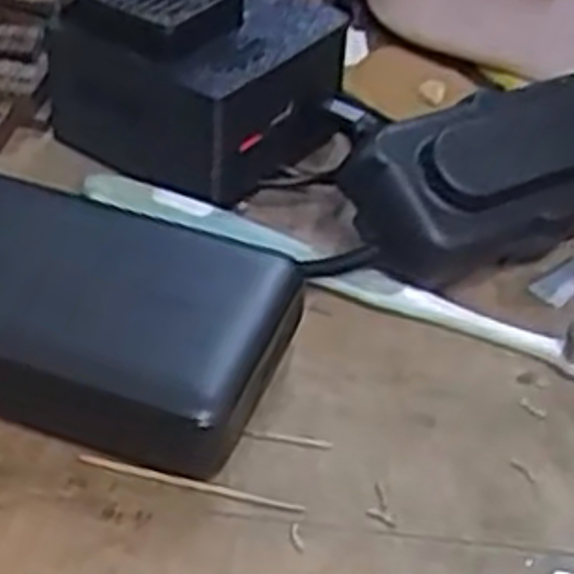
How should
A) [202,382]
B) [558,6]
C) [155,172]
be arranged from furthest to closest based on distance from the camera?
[558,6]
[155,172]
[202,382]

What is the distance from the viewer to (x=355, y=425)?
327mm

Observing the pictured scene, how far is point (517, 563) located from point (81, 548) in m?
0.11

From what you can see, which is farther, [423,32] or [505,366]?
[423,32]

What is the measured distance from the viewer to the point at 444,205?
351mm

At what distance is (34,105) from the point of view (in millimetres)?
418

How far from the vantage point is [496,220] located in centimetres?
35.8

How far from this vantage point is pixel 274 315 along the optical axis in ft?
1.07

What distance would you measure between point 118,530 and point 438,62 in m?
0.24

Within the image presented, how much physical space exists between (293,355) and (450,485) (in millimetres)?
60

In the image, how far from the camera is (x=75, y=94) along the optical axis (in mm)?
396

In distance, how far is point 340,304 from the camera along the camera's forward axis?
0.36m

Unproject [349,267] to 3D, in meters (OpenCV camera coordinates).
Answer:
(0.019, -0.006, 0.359)

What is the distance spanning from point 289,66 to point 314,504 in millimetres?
151

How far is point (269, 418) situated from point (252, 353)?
0.076ft

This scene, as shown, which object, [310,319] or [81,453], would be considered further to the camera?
[310,319]

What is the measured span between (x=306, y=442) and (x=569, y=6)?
0.20 metres

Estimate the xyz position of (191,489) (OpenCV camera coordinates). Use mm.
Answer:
(-25, 52, 305)

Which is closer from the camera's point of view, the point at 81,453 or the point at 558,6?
the point at 81,453

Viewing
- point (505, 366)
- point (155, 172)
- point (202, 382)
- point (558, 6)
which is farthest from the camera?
point (558, 6)

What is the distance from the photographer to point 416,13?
1.527 ft

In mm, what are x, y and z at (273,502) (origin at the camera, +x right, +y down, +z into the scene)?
(-4, 55, 304)

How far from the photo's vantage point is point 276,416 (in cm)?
32.5
